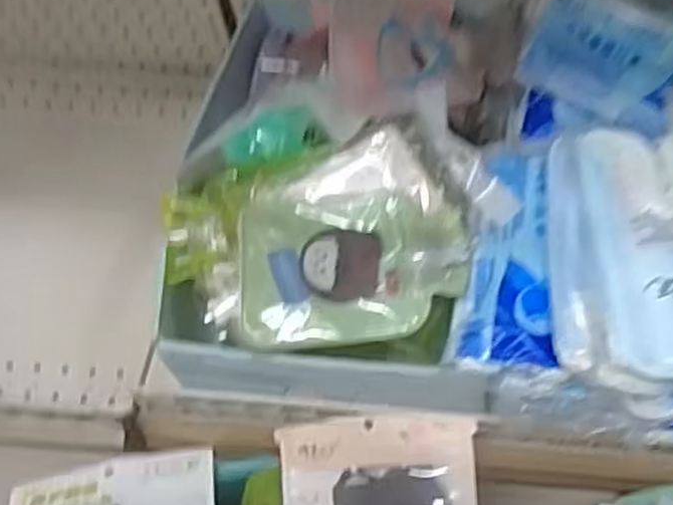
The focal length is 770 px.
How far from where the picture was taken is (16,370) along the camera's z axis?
0.73 metres

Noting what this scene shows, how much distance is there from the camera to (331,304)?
1.905 ft

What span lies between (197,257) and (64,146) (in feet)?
1.02

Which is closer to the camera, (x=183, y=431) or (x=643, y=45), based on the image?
(x=643, y=45)

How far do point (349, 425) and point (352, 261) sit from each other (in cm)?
14.2

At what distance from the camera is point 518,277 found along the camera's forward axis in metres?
0.56

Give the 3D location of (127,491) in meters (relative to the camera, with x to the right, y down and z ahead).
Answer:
(-0.171, 0.201, 0.682)

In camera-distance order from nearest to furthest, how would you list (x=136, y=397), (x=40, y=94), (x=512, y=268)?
(x=512, y=268) → (x=136, y=397) → (x=40, y=94)

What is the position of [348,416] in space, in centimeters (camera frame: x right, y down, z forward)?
(1.1, 13.4, 63.9)

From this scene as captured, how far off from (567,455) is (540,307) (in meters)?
0.17

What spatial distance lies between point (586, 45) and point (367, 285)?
0.895 ft

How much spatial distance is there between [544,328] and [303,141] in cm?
24.9

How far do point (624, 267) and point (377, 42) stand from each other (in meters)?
0.29

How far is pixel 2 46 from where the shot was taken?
0.92 metres

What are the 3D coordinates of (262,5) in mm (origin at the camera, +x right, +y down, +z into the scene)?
(-69, -243, 791)

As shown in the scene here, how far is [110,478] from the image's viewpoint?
689mm

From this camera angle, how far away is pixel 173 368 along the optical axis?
0.64 m

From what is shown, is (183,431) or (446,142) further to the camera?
(183,431)

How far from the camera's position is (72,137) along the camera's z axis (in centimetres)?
86.5

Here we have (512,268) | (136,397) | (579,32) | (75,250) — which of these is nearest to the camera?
(512,268)

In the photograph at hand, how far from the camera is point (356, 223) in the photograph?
1.981 ft

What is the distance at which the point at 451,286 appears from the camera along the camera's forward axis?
57.2 centimetres

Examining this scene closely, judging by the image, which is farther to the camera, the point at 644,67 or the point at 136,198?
the point at 136,198
